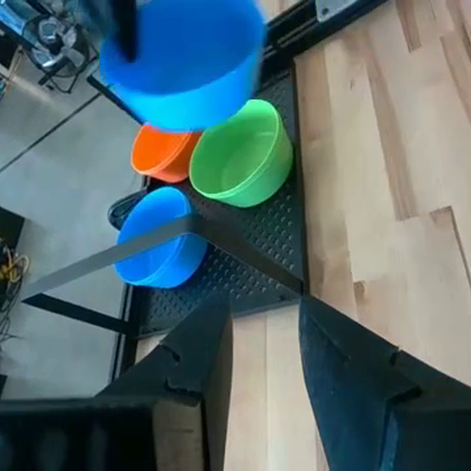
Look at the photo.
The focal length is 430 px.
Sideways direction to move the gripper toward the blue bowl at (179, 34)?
Left

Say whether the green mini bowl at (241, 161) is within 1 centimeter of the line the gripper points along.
No

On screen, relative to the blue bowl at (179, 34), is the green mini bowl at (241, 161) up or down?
Down

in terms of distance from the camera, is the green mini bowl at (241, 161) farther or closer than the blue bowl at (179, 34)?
Farther

